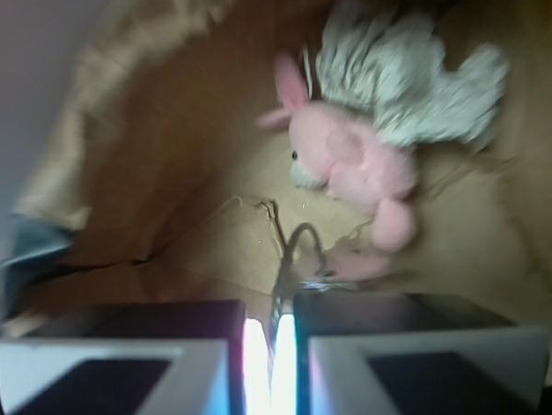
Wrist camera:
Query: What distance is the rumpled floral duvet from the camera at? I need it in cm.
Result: I can't tell, because I don't see any rumpled floral duvet.
